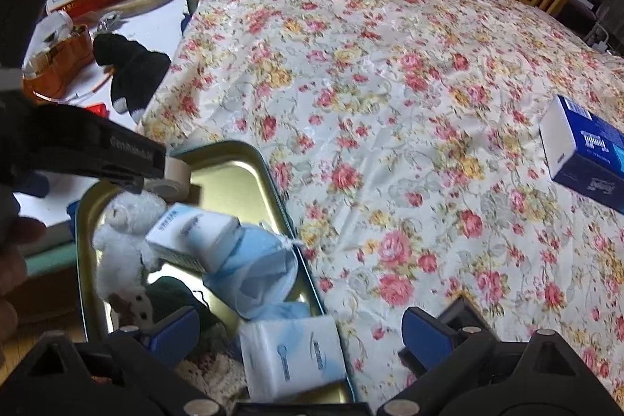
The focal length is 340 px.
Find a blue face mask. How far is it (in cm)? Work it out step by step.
Pixel: (257, 276)
Edges: (229, 306), (283, 236)
Apparent size = sqrt((283 - 229)**2 + (306 - 236)**2) = 88 px
True size ~ 6.8 cm
Distance = focal length * true size / apparent size = 340 * 6.8 / 88 = 26.3 cm
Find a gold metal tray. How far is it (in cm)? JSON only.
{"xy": [229, 180], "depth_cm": 33.3}
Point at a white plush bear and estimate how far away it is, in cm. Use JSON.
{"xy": [130, 216], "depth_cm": 26.9}
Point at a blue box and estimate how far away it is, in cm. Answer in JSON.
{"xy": [590, 158], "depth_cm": 24.2}
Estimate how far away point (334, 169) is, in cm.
28.0
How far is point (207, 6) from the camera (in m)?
0.401
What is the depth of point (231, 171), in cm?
33.8
